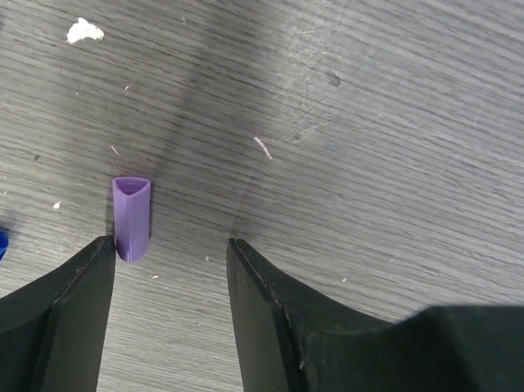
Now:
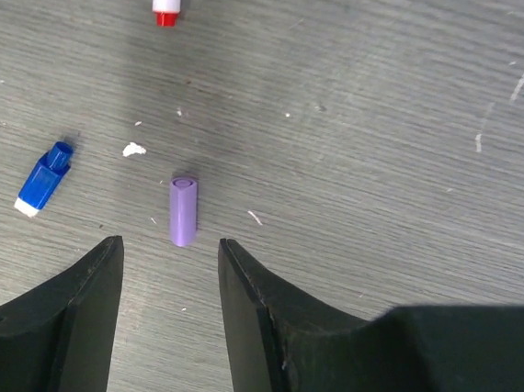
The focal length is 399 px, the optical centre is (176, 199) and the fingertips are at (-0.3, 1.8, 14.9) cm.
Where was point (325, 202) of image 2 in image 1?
[367, 126]
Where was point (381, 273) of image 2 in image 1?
[423, 229]
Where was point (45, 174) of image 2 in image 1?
out of view
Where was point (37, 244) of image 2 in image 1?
out of view
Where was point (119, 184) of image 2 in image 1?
[63, 90]
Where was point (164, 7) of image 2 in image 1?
out of view
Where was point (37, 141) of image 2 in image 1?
out of view
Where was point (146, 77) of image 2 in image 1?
out of view
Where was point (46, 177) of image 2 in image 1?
out of view
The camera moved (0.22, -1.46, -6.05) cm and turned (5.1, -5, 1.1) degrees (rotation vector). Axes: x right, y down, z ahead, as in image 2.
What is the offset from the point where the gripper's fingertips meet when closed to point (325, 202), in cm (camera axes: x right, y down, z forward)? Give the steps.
Match in image 1: (367, 126)
Lens distortion: small
Without the rotation = (367, 126) rotated by (-5.1, 5, -1.1) degrees = (408, 156)
Disparity in x = 408 − 325 = 83 px
Pixels from centre = 408 − 176 = 232 px
Depth = (focal length × move right − pixels from centre × move ahead) ÷ disparity = (399 × 0.22 − 232 × (-6.05)) ÷ 83 = (87.78 − (-1403.6)) ÷ 83 = 1491.38 ÷ 83 = 18.0 cm
Right of the camera = (x − centre x) × depth ÷ focal length = (325 − 176) × 18.0 ÷ 399 = 6.7 cm
Down from the camera = (y − centre y) × depth ÷ focal length = (202 − 199) × 18.0 ÷ 399 = 0.1 cm
Offset = (right, down, depth) − fingertips = (6.7, 0.1, 18.0) − (-0.3, 1.8, 14.9) = (7.0, -1.7, 3.1) cm
If I closed now, would that point be between the fingertips? no
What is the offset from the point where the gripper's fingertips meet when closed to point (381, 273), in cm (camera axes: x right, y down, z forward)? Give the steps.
Match in image 1: (423, 229)
Lens distortion: small
Without the rotation = (423, 229) rotated by (-5.1, 5, -1.1) degrees = (478, 263)
Disparity in x = 478 − 381 = 97 px
Pixels from centre = 478 − 176 = 302 px
Depth = (focal length × move right − pixels from centre × move ahead) ÷ disparity = (399 × 0.22 − 302 × (-6.05)) ÷ 97 = (87.78 − (-1827.1)) ÷ 97 = 1914.88 ÷ 97 = 19.7 cm
Right of the camera = (x − centre x) × depth ÷ focal length = (381 − 176) × 19.7 ÷ 399 = 10.1 cm
Down from the camera = (y − centre y) × depth ÷ focal length = (273 − 199) × 19.7 ÷ 399 = 3.7 cm
Offset = (right, down, depth) − fingertips = (10.1, 3.7, 19.7) − (-0.3, 1.8, 14.9) = (10.4, 1.9, 4.8) cm
If I closed now, would that point be between the fingertips? no
